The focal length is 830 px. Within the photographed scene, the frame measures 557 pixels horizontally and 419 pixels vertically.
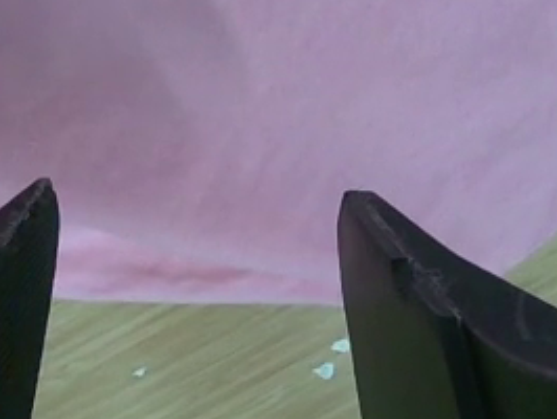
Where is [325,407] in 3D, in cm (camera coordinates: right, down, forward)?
(1.5, 6.2, 27.5)

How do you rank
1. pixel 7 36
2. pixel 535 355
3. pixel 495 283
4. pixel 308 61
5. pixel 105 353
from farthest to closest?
pixel 105 353 → pixel 308 61 → pixel 7 36 → pixel 495 283 → pixel 535 355

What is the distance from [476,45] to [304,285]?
0.271 ft

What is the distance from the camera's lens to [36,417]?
23.7cm

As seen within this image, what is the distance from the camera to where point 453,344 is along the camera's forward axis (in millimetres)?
86

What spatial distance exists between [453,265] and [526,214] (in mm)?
154

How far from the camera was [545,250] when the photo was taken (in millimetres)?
266

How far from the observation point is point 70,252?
207mm

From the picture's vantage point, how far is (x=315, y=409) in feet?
0.900

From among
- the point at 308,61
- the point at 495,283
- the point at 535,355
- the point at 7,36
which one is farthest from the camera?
the point at 308,61

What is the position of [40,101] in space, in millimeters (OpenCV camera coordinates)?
(-53, -24, 180)

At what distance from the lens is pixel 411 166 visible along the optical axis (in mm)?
227

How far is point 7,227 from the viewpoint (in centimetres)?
11.8

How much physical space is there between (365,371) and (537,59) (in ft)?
0.408

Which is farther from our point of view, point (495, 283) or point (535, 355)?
point (495, 283)

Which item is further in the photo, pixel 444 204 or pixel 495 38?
pixel 444 204

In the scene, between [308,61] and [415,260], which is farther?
[308,61]

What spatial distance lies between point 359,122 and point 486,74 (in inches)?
1.44

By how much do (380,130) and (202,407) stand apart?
0.102m

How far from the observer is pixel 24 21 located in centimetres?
16.8

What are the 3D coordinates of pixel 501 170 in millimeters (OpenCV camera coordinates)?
(63, -12, 239)

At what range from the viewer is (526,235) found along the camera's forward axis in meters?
0.258

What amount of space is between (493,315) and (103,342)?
6.17 inches
